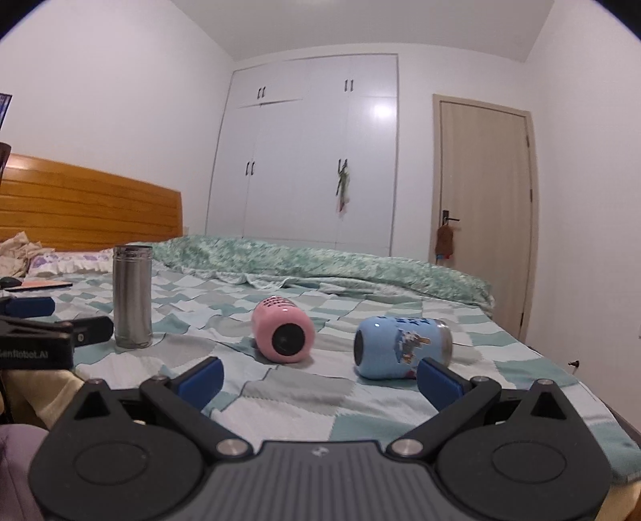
**Where along the depth axis is the point at [139, 110], counting from the camera in metres? Round it.**
about 1.6 metres

**Determine whether the point at [267, 125] or the point at [573, 261] is closer to the camera.**
the point at [573, 261]

**Let me check the distance from the point at [336, 121] to the green quilt at pixel [321, 265]. Use metres. Round it.**
about 1.8 metres

